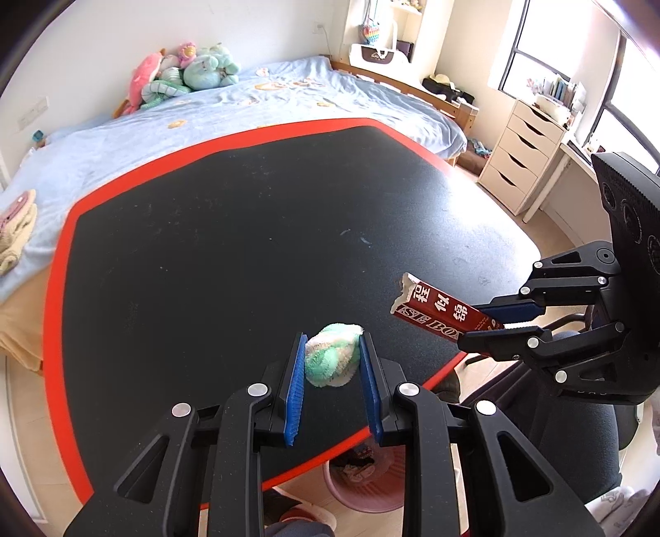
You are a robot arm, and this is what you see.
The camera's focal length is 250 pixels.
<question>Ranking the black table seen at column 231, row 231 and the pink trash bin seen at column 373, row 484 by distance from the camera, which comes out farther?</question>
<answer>The pink trash bin is the more distant one.</answer>
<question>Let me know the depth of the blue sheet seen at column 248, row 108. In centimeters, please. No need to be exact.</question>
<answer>Close to 68 cm.</answer>
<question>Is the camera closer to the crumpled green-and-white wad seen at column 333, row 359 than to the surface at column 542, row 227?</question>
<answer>Yes</answer>
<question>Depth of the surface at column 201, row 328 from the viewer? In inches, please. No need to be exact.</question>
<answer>The camera is 8 in from the surface at column 201, row 328.</answer>
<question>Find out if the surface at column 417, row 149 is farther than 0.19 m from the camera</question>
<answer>Yes</answer>
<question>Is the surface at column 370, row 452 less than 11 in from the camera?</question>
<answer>No</answer>
